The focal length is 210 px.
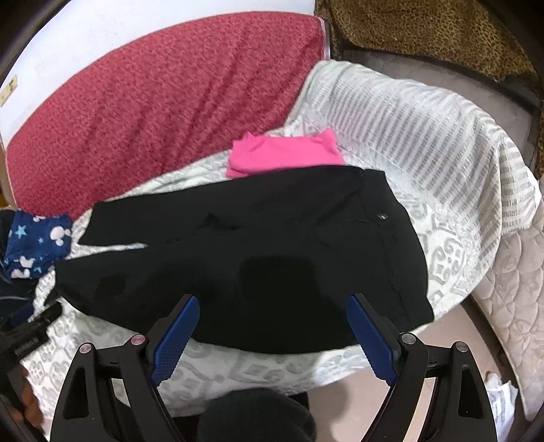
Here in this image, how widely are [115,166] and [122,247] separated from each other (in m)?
0.282

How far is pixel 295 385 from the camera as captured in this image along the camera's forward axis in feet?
0.737

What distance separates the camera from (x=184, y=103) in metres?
0.440

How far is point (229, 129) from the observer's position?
0.533 m

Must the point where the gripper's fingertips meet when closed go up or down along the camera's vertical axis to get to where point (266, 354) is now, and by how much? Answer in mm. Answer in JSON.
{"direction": "down", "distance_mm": 91}

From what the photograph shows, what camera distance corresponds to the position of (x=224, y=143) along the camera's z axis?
21.73 inches

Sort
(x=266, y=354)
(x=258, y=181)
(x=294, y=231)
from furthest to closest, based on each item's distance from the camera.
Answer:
(x=258, y=181) > (x=294, y=231) > (x=266, y=354)

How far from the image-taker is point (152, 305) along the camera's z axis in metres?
0.224

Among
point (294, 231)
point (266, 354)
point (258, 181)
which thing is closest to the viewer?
point (266, 354)

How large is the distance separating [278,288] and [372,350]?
0.563 feet

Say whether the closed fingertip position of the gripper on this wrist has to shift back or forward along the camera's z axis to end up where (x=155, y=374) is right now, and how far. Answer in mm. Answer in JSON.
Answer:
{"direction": "back", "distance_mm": 74}

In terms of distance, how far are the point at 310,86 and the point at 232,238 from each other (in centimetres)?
52.9

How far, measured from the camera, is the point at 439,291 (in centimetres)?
22.9

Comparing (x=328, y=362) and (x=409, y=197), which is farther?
(x=409, y=197)

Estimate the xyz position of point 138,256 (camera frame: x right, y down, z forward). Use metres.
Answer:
(-0.220, 0.037, 0.290)

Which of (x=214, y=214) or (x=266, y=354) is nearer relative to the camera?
(x=266, y=354)

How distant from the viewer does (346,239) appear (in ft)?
0.912

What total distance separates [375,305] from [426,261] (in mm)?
114

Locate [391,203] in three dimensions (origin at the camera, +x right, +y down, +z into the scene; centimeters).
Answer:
(20.9, -5.3, 32.2)

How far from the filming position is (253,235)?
30.2 cm

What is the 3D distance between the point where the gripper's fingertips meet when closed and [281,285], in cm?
11.7

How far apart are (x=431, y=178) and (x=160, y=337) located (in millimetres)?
470

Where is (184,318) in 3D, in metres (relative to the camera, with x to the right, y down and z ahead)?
(-0.043, 0.042, 0.091)

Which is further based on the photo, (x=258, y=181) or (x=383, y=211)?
(x=258, y=181)

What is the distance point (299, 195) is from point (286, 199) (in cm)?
2.6

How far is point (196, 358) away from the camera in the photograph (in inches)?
7.65

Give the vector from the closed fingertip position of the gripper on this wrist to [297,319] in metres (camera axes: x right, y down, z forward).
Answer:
(0.026, 0.057, 0.085)
